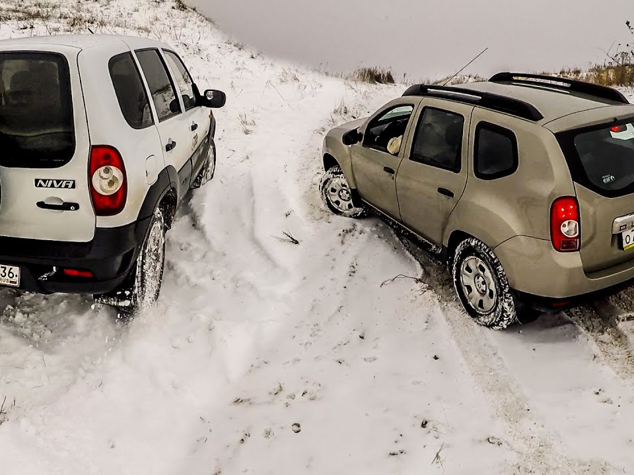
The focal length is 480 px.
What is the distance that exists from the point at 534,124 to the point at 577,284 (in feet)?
3.57

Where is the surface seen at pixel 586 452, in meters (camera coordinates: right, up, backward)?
(1.45, -1.16, -2.71)

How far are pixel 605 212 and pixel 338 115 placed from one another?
6014 mm

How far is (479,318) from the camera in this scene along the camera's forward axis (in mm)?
3776

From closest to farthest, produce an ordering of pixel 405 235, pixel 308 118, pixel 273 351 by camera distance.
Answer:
pixel 273 351, pixel 405 235, pixel 308 118

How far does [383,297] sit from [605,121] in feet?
6.73

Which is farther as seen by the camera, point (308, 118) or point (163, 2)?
point (163, 2)

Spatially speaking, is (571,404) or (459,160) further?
(459,160)

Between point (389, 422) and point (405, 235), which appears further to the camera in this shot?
point (405, 235)

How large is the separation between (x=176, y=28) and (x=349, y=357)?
549 inches

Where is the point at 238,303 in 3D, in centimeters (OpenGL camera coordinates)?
(-68, -56, -413)

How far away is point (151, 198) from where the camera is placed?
3491 millimetres

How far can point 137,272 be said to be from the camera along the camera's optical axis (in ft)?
11.4

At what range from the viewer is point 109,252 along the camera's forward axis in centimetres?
307

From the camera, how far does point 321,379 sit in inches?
132

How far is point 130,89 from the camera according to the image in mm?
3537

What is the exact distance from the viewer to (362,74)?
40.9 ft

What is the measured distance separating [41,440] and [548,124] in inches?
149

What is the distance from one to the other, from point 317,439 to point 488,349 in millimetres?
1453

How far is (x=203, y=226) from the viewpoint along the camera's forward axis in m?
5.14

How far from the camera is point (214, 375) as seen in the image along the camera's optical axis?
3.41 meters

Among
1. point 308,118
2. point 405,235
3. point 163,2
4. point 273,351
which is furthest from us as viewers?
point 163,2

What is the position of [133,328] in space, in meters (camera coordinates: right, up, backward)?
(-1.42, -0.70, -3.66)
